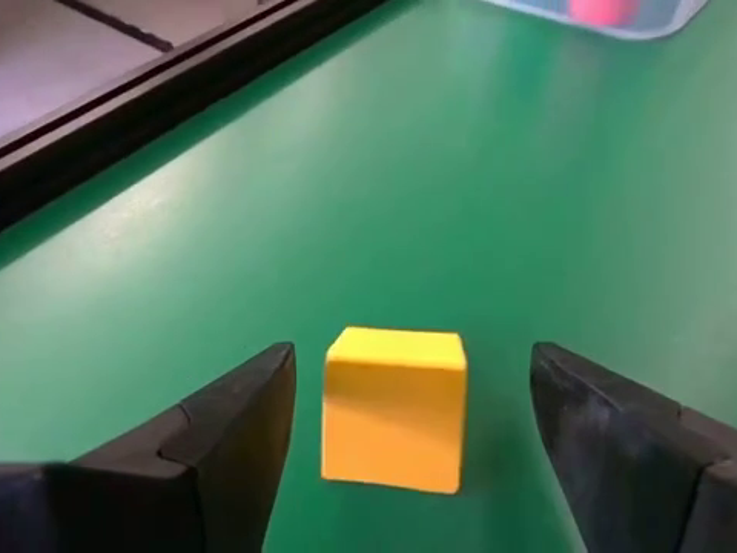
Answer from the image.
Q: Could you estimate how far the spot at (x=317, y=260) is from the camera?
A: The distance between the lens and the spot at (x=317, y=260) is 0.150 meters.
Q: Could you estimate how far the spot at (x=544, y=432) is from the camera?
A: The distance between the lens and the spot at (x=544, y=432) is 0.099 meters.
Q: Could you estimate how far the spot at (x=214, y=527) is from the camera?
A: The distance between the lens and the spot at (x=214, y=527) is 0.065 meters.
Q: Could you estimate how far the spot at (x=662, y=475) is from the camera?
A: The distance between the lens and the spot at (x=662, y=475) is 0.065 meters.
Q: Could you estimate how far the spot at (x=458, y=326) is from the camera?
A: The distance between the lens and the spot at (x=458, y=326) is 0.132 meters.
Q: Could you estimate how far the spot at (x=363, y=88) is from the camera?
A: The distance between the lens and the spot at (x=363, y=88) is 0.209 meters.
